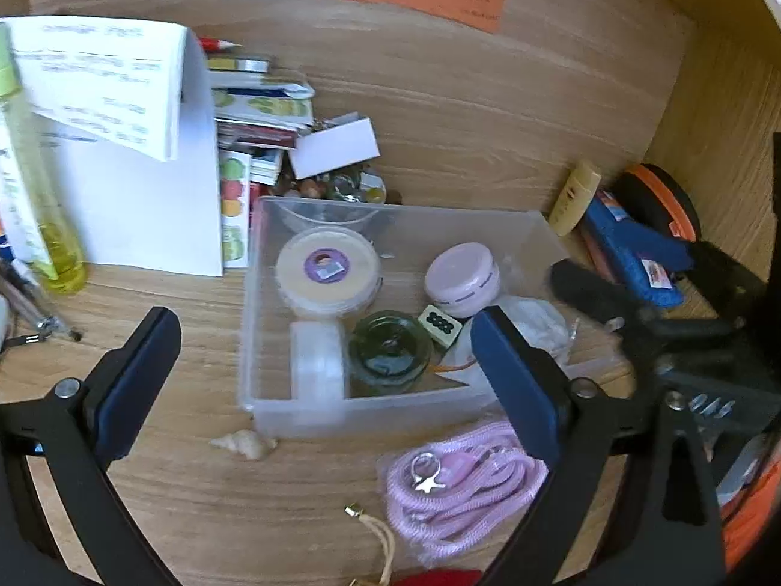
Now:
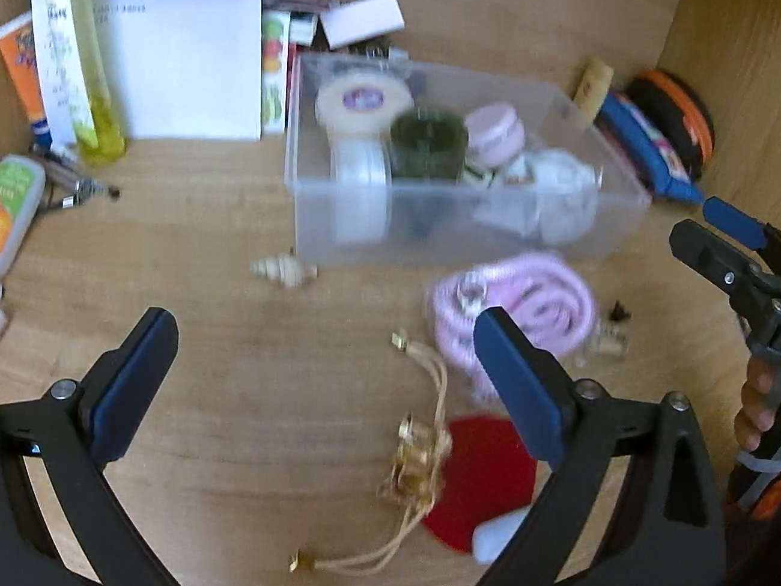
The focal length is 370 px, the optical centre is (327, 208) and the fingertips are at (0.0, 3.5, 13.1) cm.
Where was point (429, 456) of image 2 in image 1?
out of view
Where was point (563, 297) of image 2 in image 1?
[520, 458]
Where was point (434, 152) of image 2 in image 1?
[394, 358]
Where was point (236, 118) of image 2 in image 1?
[197, 255]
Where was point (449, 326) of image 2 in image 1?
[401, 504]
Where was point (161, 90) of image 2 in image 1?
[117, 219]
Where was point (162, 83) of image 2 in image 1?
[118, 217]
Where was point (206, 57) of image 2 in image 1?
[161, 198]
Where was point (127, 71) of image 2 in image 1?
[81, 199]
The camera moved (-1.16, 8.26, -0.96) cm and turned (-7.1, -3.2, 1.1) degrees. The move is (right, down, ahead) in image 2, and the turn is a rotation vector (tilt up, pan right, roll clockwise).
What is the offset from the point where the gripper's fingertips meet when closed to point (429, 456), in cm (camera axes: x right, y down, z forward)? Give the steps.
In image 1: out of view, so can't triangulate
Depth by eye ≈ 13.0 cm
Right of the camera ≈ 4.4 cm
Down from the camera ≈ 10.8 cm
From the fingertips = (right, down, depth) - fingertips = (4.4, 10.8, 13.0) - (0.0, 3.5, 13.1) = (4.4, 7.3, -0.1) cm
Between the fingers? no
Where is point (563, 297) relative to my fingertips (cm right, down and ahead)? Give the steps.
In image 1: (520, 458)
Lens distortion: too large to triangulate
Depth by eye ≈ 20.0 cm
Right of the camera ≈ 15.4 cm
Down from the camera ≈ 5.8 cm
From the fingertips = (right, down, depth) - fingertips = (15.4, 5.8, 20.0) - (0.0, 3.5, 13.1) = (15.4, 2.3, 6.9) cm
Between the fingers? no
